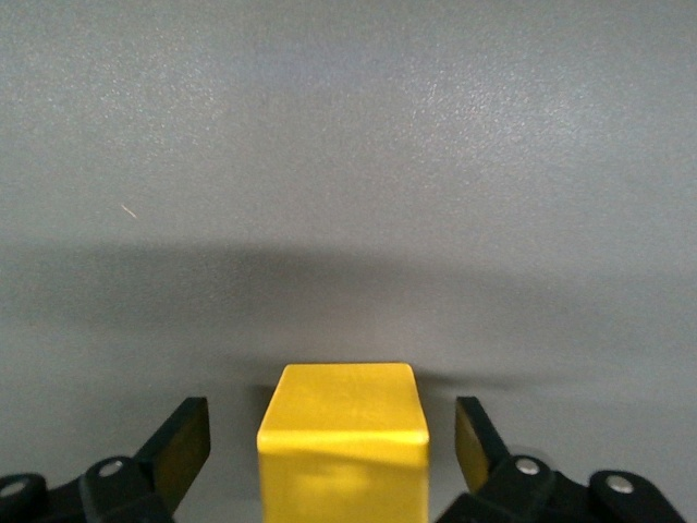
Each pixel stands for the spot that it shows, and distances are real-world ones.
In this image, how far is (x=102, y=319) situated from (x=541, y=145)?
0.18 m

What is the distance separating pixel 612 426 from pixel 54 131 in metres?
0.24

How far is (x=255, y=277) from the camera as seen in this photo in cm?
15.8

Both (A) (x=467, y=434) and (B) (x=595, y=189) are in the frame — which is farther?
(B) (x=595, y=189)

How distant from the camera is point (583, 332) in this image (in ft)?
0.53

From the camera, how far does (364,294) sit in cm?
15.9

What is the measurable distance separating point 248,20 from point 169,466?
146mm

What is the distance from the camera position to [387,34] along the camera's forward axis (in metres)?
0.15

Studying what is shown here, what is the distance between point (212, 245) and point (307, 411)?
0.07 m

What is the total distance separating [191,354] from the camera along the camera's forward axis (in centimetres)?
16.2

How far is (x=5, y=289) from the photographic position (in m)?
0.16

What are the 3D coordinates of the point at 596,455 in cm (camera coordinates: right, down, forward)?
(9.9, 7.8, 16.8)

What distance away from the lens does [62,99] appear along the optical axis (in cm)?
14.8

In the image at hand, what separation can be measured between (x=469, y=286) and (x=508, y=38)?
8.8cm

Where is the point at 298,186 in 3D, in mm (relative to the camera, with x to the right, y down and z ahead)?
(-19, -28, 153)

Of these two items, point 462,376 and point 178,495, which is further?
point 462,376

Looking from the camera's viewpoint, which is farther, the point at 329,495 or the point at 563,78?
the point at 563,78

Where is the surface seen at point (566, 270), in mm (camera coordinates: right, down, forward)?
(81, 3, 158)

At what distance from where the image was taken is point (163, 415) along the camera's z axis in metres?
0.17

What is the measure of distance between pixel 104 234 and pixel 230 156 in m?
0.06

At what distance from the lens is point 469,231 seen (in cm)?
15.5
